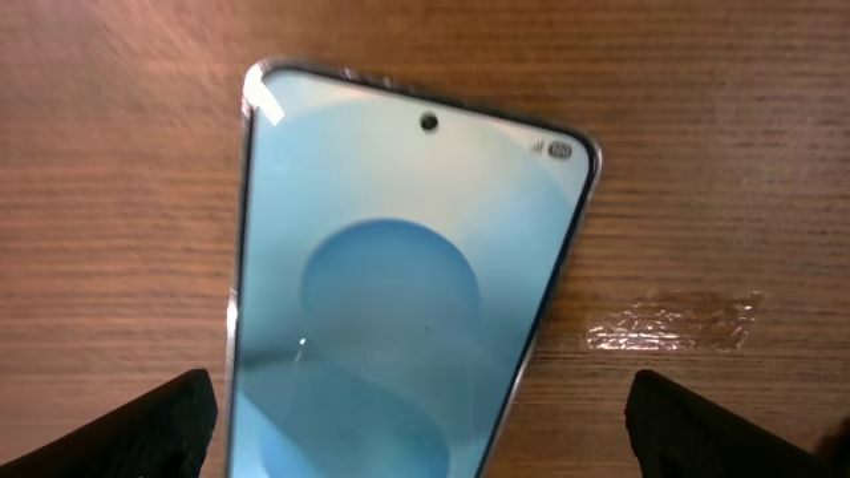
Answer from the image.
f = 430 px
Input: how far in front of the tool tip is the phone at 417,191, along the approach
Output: It's 1.7 cm.
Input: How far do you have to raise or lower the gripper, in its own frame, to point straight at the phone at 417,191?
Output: Just 4.1 cm up.
